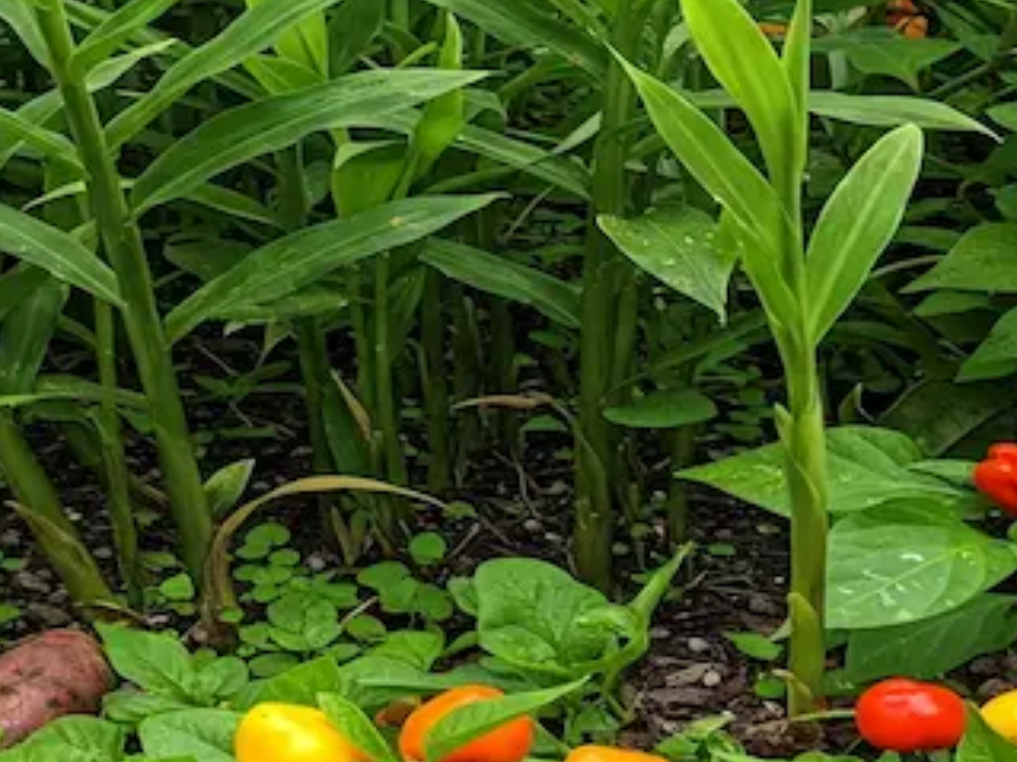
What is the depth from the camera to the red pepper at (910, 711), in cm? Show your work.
Edge pixels: (854, 708), (966, 725)
Real size across the view ≈ 5.7 cm
Size in pixels = √((966 − 854)² + (725 − 708)²) = 113 px
Focal length ≈ 1890 px
Distance from the camera = focal length × real size ÷ size in pixels = 1890 × 5.7 ÷ 113 = 95.3 cm
